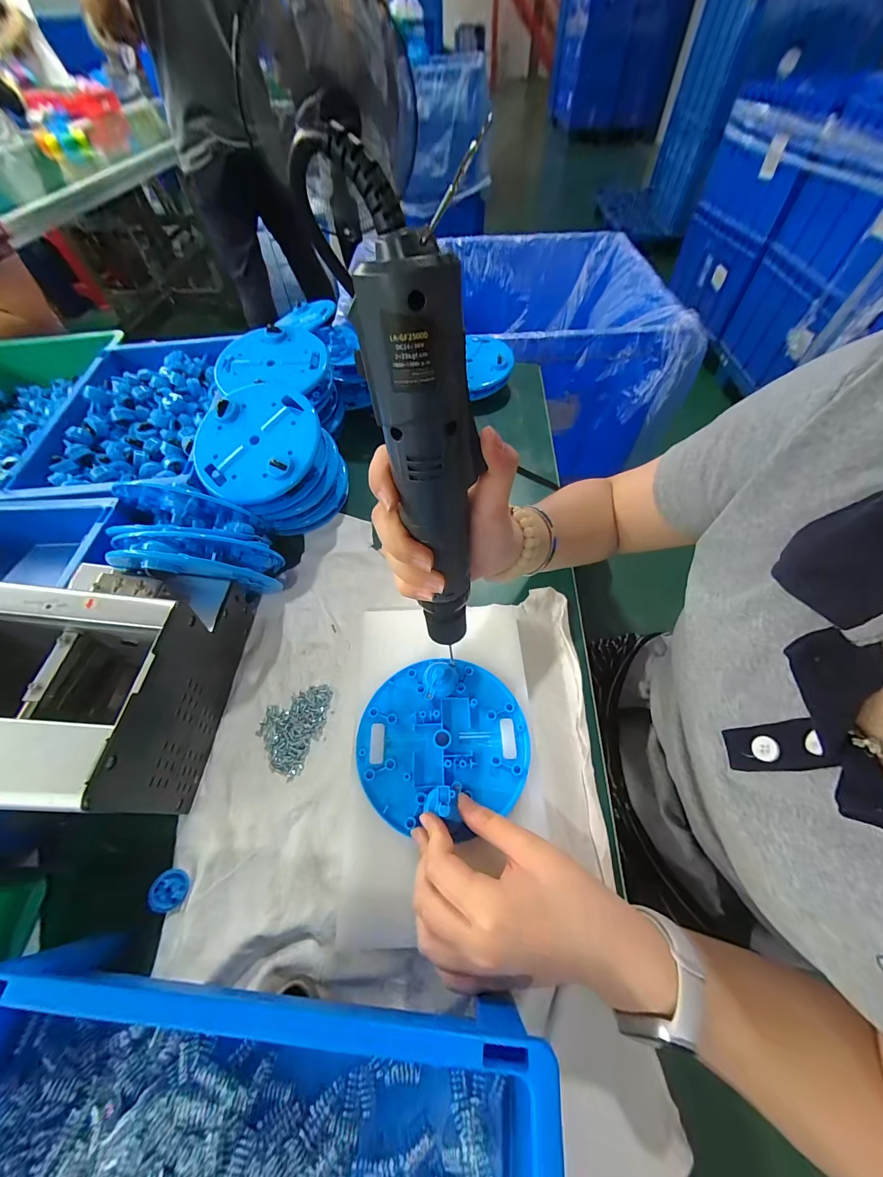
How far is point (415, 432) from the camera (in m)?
0.198
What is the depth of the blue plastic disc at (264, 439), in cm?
39.4
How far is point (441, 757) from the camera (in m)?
0.287
